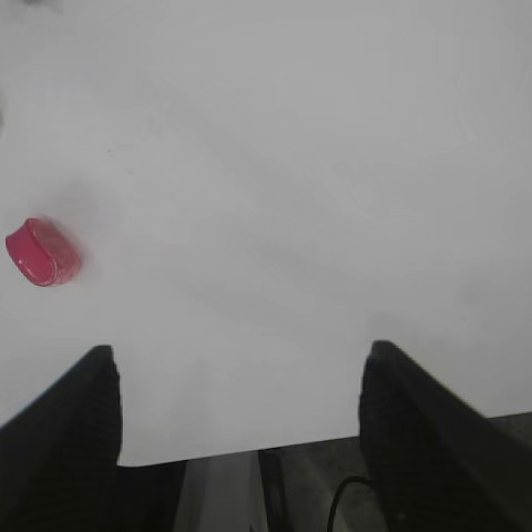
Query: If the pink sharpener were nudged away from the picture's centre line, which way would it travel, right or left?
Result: left
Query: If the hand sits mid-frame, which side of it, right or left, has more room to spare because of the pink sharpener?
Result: right
